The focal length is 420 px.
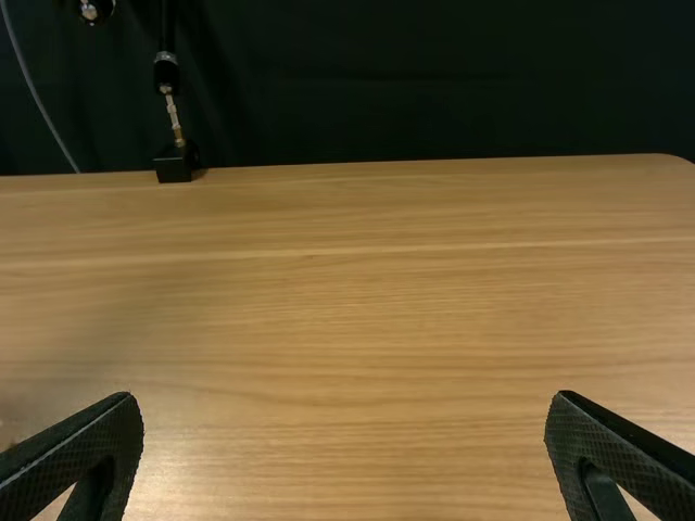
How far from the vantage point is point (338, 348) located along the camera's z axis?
12.25 inches

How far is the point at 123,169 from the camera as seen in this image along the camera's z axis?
2.387ft

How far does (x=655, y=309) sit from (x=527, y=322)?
0.354 ft

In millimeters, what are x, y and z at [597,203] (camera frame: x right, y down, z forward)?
(301, -69, 489)

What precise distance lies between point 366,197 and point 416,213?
0.072 m

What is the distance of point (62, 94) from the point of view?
25.95 inches

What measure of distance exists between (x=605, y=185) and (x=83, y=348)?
596 millimetres

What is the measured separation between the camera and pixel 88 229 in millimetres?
477

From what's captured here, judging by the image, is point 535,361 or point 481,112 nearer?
point 535,361

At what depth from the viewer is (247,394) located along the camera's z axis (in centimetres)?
28.0

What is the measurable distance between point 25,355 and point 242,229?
0.224m

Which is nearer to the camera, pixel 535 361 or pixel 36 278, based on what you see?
pixel 535 361

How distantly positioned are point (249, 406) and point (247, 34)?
0.560 meters

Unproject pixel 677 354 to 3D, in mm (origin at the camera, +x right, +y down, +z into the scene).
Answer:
(239, 65, 296)

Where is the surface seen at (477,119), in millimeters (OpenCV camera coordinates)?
(220, -230, 676)

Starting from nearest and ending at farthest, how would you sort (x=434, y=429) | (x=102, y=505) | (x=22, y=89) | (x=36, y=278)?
(x=102, y=505), (x=434, y=429), (x=36, y=278), (x=22, y=89)

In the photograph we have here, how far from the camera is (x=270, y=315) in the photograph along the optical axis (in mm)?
344

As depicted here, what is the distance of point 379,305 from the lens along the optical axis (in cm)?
35.0

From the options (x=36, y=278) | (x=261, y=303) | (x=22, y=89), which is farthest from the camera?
(x=22, y=89)

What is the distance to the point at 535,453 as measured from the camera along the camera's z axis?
238 mm

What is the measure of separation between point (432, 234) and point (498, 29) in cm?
37.5

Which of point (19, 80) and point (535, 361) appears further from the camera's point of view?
point (19, 80)

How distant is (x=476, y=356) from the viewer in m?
0.301
